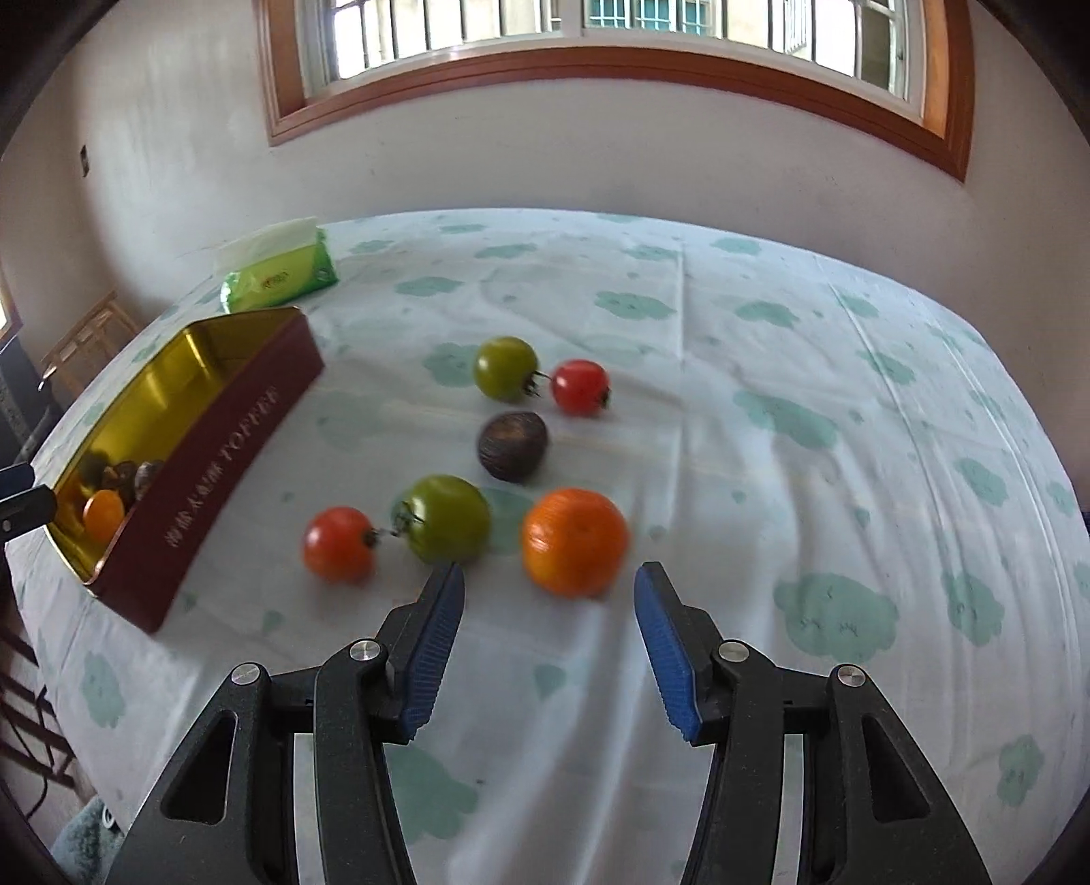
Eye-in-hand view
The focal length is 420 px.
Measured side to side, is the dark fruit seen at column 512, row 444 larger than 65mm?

No

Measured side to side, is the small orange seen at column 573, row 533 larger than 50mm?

No

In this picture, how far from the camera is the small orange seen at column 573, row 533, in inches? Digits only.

5.7

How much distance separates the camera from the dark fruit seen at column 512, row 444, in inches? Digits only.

7.5

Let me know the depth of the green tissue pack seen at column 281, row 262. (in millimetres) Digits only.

341

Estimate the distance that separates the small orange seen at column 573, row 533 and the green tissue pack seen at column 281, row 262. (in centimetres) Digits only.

42.1

